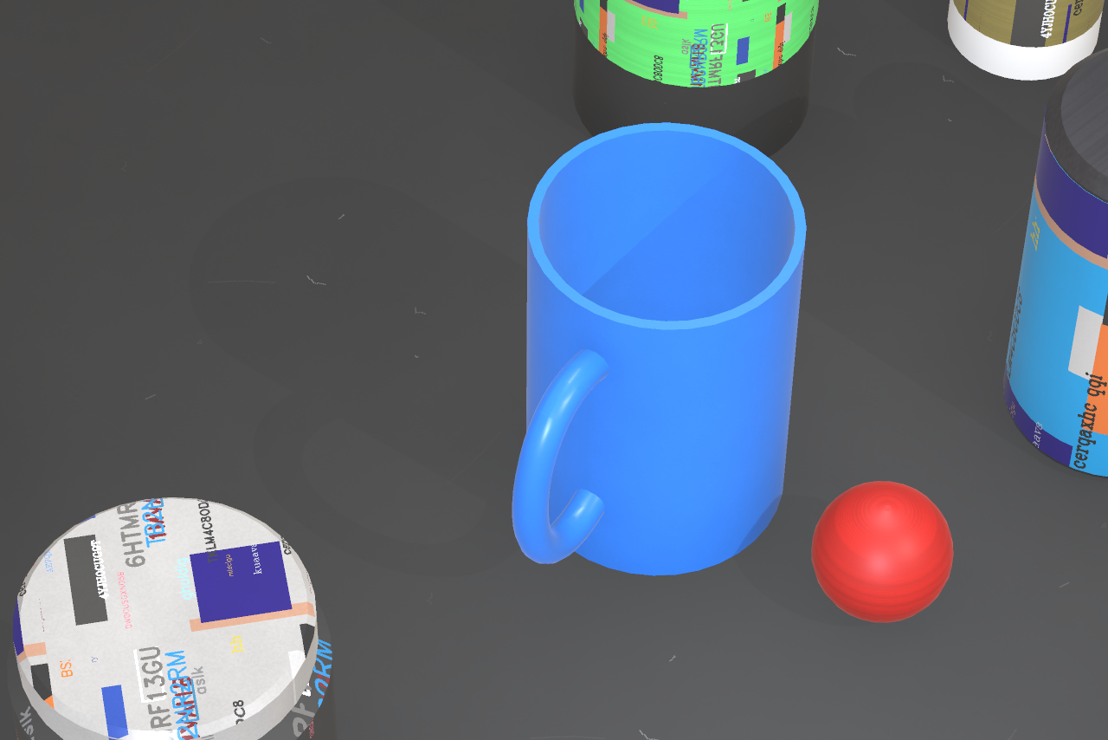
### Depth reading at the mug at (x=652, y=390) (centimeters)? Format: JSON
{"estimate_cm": 102.0}

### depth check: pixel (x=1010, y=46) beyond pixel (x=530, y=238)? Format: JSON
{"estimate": true}

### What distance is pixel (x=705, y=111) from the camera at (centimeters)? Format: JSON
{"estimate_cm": 116.1}

